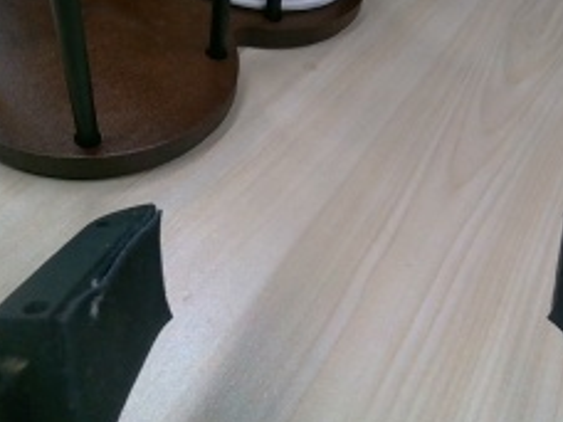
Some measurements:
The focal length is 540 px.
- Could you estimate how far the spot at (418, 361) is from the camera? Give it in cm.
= 16.3
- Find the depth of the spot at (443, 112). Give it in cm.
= 23.3
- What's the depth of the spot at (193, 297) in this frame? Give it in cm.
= 16.4
